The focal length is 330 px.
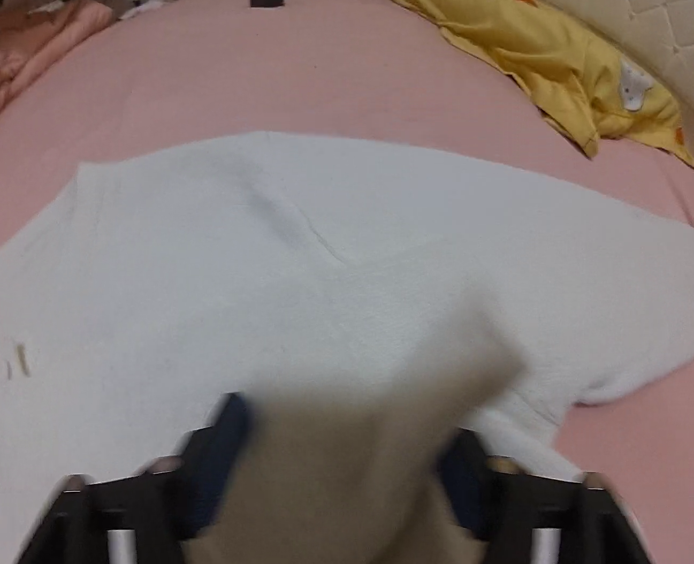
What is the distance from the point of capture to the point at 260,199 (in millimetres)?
160

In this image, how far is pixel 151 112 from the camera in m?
0.226

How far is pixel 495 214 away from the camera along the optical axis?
164mm

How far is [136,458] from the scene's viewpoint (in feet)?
0.306

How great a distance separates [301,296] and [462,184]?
112mm

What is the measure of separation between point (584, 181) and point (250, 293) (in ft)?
0.900

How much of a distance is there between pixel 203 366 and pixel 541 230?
181 mm

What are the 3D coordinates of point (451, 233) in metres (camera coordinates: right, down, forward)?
(0.051, -0.024, 0.154)

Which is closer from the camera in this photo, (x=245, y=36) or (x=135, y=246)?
(x=135, y=246)

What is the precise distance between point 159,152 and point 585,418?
276 millimetres

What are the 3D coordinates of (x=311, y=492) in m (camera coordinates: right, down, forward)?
(-0.012, 0.071, 0.095)

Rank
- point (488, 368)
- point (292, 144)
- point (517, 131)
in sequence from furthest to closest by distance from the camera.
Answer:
point (517, 131) > point (292, 144) > point (488, 368)

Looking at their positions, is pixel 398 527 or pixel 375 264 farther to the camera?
pixel 375 264

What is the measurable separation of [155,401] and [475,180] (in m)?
0.197

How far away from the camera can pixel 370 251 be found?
14.6 cm

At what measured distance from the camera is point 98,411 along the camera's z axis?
0.100 meters

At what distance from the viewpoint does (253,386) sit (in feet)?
0.372

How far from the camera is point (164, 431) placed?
0.330 ft

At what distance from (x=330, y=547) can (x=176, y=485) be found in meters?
0.059

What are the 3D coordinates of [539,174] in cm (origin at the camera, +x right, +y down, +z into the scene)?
(14.6, -8.5, 21.1)

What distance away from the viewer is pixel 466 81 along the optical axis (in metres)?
0.291

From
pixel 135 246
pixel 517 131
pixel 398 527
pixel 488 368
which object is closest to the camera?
pixel 398 527
